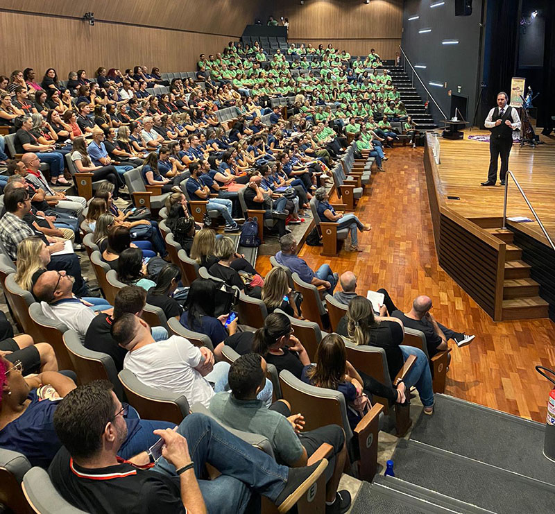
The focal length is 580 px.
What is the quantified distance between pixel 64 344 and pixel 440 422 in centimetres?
183

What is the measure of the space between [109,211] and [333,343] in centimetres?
289

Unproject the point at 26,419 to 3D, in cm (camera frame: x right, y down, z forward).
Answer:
(-73, 47, 167)

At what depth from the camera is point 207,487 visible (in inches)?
60.2

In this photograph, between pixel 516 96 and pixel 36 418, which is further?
pixel 516 96

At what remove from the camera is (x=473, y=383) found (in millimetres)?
3529

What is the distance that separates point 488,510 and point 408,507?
0.46 metres

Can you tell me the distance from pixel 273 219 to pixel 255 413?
165 inches

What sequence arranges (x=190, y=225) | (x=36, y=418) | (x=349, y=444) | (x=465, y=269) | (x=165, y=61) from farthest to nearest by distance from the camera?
1. (x=165, y=61)
2. (x=465, y=269)
3. (x=190, y=225)
4. (x=349, y=444)
5. (x=36, y=418)

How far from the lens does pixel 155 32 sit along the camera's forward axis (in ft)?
42.0

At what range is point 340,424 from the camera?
208 cm

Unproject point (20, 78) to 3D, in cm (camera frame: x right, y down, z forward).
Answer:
(-311, -215, 695)

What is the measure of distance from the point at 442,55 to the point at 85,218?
12.0 meters

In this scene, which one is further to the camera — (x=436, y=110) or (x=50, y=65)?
(x=436, y=110)

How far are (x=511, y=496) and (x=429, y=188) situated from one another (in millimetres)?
6836

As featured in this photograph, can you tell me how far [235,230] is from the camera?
225 inches

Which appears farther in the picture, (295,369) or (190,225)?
(190,225)

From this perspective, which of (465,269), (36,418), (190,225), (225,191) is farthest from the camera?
(225,191)

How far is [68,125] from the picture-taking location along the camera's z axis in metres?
6.41

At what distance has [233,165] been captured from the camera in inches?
285

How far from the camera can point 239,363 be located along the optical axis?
5.69 ft

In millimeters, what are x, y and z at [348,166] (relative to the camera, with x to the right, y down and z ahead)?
(1128, -1430, 9125)

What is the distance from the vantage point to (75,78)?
8672mm
